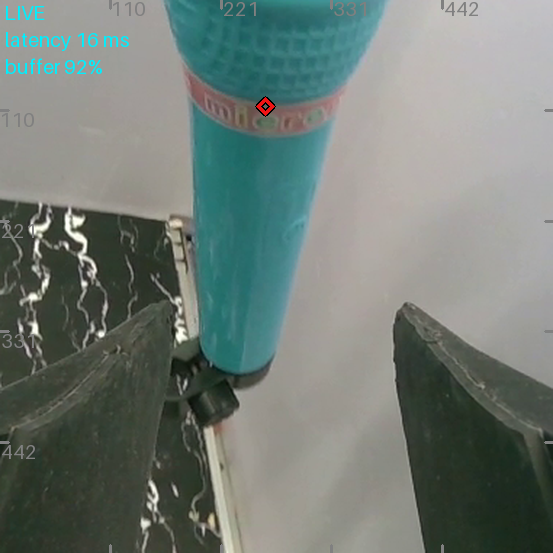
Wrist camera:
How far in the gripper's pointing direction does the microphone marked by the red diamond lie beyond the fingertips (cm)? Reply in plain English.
Approx. 0.8 cm.
